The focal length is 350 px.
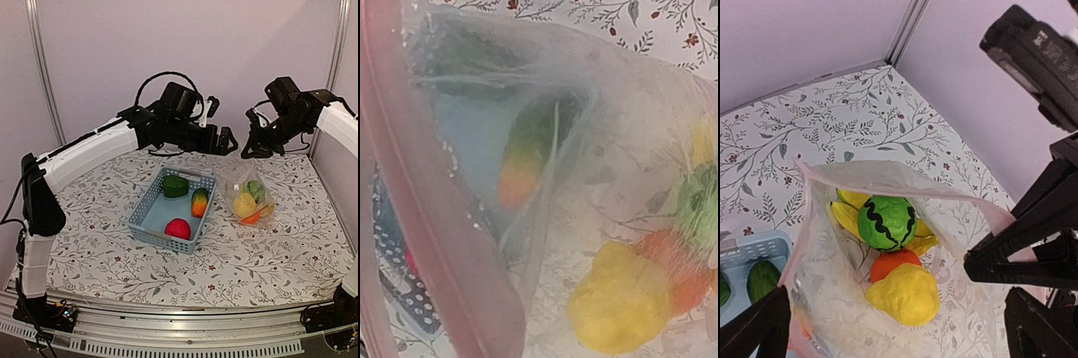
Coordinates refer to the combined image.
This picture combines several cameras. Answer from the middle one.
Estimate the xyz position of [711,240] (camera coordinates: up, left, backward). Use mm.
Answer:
(-48, -137, -252)

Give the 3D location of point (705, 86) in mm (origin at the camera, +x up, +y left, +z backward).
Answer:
(80, -149, -278)

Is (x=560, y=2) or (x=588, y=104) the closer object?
(x=588, y=104)

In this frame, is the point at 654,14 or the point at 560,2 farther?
the point at 560,2

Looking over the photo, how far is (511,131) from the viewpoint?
11.78 inches

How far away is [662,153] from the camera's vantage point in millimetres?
278

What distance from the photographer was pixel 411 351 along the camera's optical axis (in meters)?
0.38

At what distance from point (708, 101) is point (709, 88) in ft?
0.06

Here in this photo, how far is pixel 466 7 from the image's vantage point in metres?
0.41

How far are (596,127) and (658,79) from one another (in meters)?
0.07

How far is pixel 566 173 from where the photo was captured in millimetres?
297

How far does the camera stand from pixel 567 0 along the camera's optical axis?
0.36m

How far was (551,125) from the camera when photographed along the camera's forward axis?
296 millimetres

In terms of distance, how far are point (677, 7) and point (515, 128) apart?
218mm

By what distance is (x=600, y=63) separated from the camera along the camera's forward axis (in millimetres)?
297

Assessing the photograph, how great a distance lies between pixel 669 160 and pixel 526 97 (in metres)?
0.13

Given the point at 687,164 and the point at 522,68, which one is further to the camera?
the point at 522,68
